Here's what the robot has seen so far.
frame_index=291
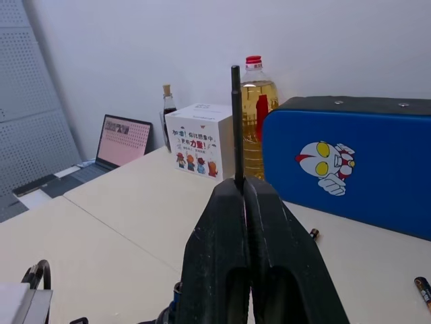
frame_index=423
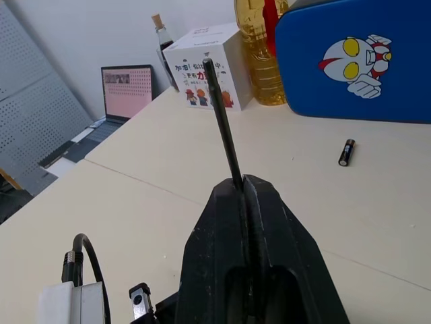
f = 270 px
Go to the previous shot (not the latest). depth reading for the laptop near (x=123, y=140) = 42.0 in
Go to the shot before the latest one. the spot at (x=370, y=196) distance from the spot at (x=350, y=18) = 11.8 in
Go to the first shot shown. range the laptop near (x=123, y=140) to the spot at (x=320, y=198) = 32.7 in
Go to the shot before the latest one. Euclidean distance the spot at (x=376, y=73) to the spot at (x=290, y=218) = 19.2 in
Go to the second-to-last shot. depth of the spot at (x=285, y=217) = 2.8 in
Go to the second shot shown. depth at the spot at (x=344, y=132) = 16.4 in
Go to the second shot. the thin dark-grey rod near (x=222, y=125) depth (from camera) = 3.5 in
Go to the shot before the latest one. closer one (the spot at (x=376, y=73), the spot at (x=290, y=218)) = the spot at (x=290, y=218)
